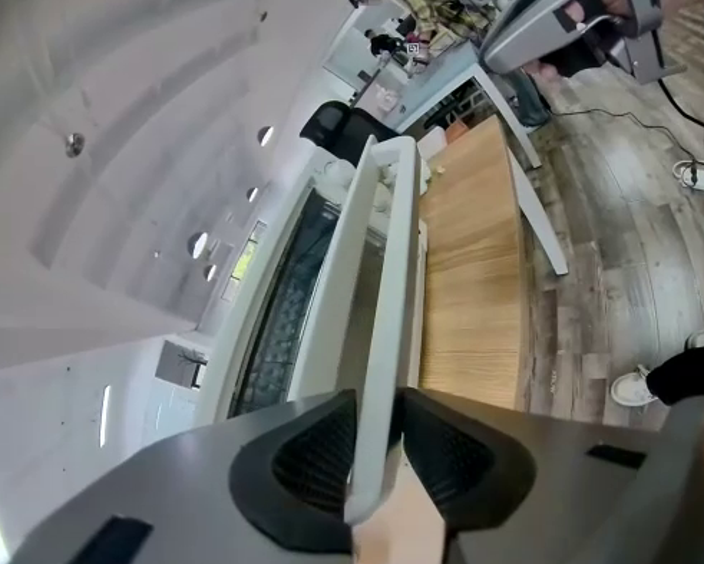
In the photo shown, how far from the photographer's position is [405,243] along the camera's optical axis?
0.415 feet

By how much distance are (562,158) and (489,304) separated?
4.592 feet

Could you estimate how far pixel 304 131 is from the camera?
3.279 ft

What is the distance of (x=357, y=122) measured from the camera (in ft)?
3.544

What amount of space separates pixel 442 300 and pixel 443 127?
1.160m

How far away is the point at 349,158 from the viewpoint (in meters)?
1.053

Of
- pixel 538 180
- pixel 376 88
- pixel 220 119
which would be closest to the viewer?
pixel 538 180

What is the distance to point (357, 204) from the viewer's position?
0.172 meters

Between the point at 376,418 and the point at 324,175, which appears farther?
the point at 324,175

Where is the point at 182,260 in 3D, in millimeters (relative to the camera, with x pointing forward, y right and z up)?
(4577, -4049, 513)

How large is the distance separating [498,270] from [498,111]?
226.6 cm

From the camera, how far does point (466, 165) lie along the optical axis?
401mm

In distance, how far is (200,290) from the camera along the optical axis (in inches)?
202.18

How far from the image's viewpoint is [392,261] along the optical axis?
125mm

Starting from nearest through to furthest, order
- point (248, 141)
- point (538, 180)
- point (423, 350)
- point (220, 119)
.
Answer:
1. point (423, 350)
2. point (538, 180)
3. point (220, 119)
4. point (248, 141)

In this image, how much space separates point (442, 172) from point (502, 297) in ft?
1.226

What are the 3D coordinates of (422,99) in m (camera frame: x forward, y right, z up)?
(0.934, 0.353, 1.001)

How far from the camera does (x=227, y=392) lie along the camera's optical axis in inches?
6.35

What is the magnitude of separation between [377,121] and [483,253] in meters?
1.223

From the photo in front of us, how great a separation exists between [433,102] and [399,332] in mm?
1312

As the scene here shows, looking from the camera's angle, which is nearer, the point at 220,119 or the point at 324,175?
the point at 324,175

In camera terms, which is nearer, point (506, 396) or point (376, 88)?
point (506, 396)

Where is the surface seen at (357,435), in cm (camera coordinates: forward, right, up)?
(9.8, 0.1, -7.9)
